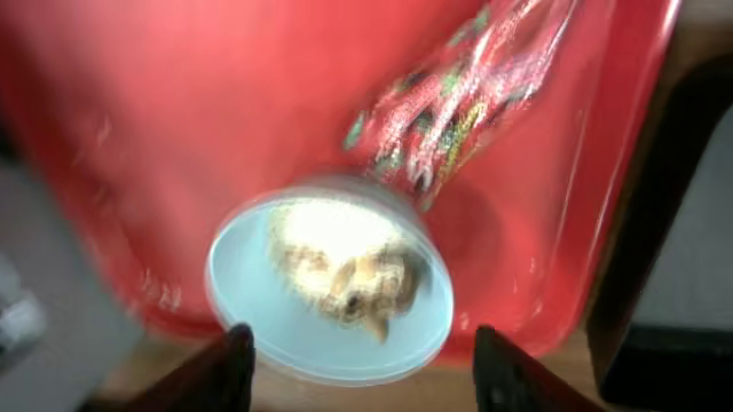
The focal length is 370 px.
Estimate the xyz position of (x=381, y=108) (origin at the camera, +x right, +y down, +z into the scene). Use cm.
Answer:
(0.9, -4.5, 17.4)

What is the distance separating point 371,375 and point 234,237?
4.23 inches

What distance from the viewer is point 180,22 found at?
0.167m

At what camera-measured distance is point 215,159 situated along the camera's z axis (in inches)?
7.99

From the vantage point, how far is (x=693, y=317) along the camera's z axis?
0.210 metres

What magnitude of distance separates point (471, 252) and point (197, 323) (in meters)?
0.203

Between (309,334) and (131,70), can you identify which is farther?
(309,334)

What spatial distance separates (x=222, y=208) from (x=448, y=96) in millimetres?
143

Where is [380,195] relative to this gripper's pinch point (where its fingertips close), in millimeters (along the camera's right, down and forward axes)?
(9, -40, 88)

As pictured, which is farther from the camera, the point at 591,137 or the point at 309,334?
the point at 309,334

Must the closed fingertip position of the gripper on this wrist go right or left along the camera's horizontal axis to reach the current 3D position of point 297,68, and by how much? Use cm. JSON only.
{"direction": "left", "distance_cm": 3.0}

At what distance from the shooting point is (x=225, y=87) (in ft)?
0.593

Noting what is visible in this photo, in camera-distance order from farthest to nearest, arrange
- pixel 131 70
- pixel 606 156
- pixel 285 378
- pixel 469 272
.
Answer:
pixel 285 378 > pixel 469 272 > pixel 131 70 > pixel 606 156

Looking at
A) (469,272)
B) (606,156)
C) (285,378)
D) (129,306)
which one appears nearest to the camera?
(606,156)

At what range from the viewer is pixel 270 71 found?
0.568ft

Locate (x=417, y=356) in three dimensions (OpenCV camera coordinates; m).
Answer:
(0.029, 0.080, 0.195)

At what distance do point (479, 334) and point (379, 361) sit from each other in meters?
0.132

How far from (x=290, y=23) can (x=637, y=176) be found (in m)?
0.175

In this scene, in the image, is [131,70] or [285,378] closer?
[131,70]

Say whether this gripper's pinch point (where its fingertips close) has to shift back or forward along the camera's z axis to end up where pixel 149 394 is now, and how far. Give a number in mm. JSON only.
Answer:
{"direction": "back", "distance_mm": 36}

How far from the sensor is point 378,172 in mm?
189

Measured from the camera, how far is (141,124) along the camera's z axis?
198 mm

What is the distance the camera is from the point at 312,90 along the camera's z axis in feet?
0.575

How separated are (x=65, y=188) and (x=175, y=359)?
17.7cm

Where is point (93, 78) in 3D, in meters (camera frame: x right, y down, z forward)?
(-0.138, -0.065, 0.188)

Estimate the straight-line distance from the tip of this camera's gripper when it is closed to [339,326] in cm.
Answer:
13.4

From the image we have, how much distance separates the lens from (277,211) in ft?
0.658
